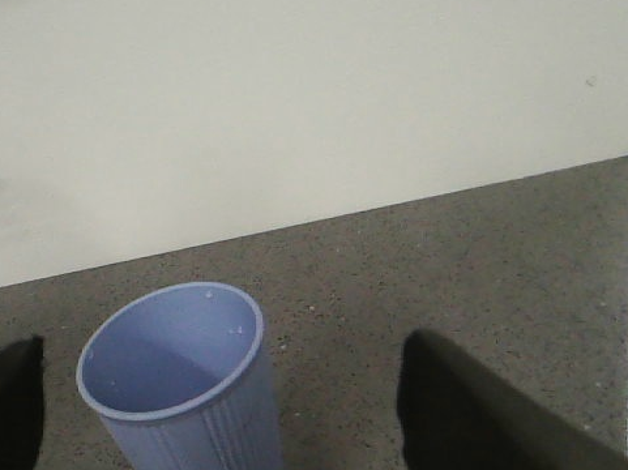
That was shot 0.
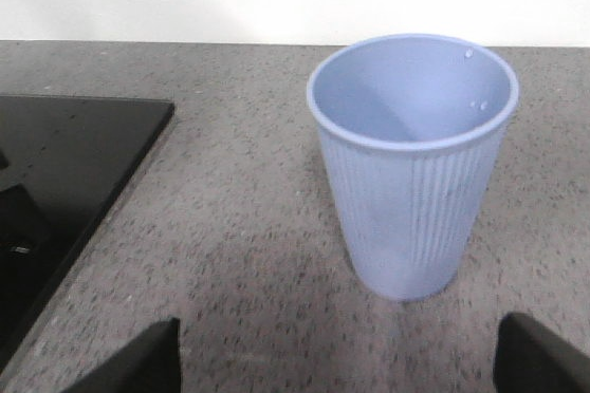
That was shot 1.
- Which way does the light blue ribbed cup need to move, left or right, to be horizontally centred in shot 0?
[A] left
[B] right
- B
